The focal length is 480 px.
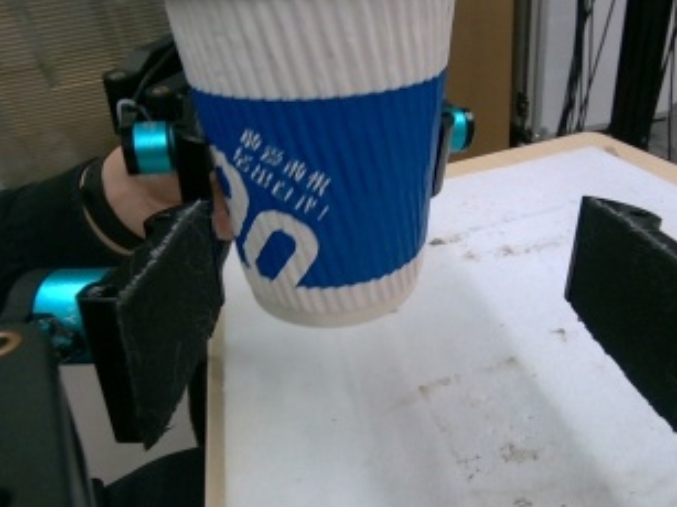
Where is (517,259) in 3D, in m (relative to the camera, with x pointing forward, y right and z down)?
(0.450, 0.170, 0.005)

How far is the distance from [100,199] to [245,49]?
0.218 m

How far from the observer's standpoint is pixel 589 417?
0.962 feet

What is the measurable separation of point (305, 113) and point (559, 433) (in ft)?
0.893

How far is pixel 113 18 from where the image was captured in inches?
78.52

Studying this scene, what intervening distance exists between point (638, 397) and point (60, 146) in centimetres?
244.7

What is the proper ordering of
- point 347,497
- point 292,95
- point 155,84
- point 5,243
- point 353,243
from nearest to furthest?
point 292,95, point 353,243, point 155,84, point 347,497, point 5,243

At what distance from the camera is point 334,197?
11.6cm

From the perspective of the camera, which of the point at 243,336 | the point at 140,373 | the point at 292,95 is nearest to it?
the point at 140,373

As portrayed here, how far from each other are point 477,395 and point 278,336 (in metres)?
0.172

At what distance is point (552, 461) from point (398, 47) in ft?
0.867

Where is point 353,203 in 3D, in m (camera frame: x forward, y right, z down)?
(0.118, 0.004, -0.012)

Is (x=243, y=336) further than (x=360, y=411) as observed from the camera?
Yes

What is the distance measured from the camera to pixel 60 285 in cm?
8.2

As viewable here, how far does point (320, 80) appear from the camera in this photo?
0.330 feet

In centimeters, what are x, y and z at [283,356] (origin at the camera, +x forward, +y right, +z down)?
(39.0, -4.4, 8.3)

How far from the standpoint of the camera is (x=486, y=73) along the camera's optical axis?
1.883 m

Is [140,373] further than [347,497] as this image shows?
No

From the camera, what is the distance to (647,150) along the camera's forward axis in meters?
1.340

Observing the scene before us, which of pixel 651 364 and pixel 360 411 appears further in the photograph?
pixel 360 411

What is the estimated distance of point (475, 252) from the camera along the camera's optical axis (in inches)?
18.54

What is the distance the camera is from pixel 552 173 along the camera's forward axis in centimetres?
59.3

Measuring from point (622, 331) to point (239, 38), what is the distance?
0.316 ft
